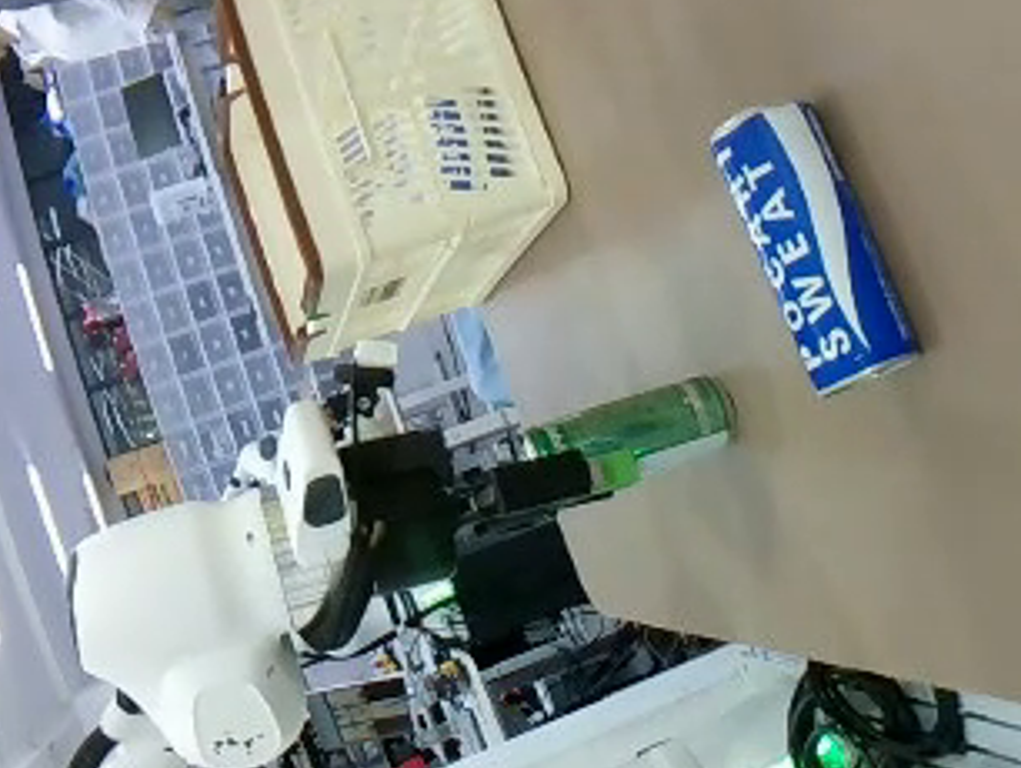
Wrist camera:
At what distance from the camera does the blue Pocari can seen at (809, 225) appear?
0.509 metres
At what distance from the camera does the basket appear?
0.793 metres
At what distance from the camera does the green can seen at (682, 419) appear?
0.734 metres
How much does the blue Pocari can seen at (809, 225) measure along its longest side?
0.129 metres
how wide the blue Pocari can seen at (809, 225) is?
0.051 metres
